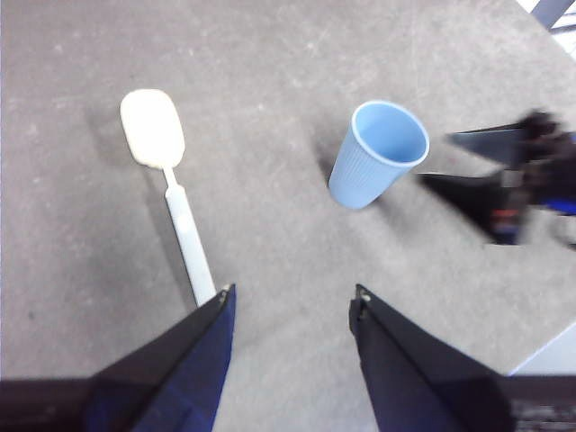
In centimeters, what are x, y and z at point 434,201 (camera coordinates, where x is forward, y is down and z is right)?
(53.2, -2.0, 18.1)

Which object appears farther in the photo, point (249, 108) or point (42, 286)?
point (249, 108)

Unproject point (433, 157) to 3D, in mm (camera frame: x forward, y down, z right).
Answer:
(574, -82, 194)

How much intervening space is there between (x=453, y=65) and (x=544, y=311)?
431 millimetres

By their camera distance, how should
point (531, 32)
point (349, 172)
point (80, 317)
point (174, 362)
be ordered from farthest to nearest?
point (531, 32) > point (349, 172) > point (80, 317) > point (174, 362)

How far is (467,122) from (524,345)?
338 mm

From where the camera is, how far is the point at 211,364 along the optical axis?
0.104 metres

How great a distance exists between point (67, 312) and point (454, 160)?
1.660 feet

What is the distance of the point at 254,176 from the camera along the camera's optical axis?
1.561ft

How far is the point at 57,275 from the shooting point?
365 mm

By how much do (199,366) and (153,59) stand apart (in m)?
0.515

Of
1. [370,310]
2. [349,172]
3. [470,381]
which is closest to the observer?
[470,381]

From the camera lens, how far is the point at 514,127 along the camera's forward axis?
0.385m

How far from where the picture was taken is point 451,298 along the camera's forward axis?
1.522 feet

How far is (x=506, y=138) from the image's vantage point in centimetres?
39.0

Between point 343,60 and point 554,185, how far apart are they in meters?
0.393

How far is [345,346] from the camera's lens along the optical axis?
0.402 m

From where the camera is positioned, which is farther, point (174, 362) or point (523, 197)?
point (523, 197)

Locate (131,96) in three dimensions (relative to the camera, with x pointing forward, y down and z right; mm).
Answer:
(425, -124, -168)

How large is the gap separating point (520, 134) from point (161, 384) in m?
0.390

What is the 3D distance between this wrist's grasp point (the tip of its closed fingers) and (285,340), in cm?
27.3

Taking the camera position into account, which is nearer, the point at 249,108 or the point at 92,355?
the point at 92,355

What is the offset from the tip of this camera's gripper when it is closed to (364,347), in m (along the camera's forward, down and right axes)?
(-0.015, 0.011, 0.020)

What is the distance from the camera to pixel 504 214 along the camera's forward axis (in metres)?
0.338

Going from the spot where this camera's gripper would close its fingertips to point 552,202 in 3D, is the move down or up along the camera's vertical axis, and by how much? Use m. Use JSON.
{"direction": "up", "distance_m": 0.038}

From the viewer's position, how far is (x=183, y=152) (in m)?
0.467

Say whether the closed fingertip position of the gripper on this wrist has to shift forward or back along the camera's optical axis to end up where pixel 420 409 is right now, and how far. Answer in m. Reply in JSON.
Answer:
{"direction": "back", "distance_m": 0.051}
